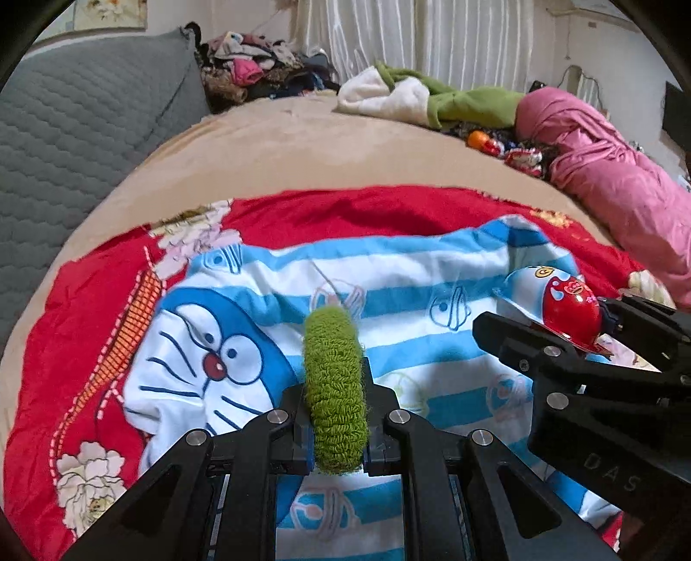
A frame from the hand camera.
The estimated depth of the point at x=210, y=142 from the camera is 548 mm.
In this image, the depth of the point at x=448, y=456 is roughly 64 mm.
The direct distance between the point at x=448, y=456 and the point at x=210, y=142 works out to 754 mm.
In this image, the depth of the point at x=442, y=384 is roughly 158 mm.
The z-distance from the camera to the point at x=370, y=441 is 72 mm.
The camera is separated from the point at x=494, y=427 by 136 mm.
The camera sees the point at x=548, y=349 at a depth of 75 mm.
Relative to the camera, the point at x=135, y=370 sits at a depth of 112 mm.
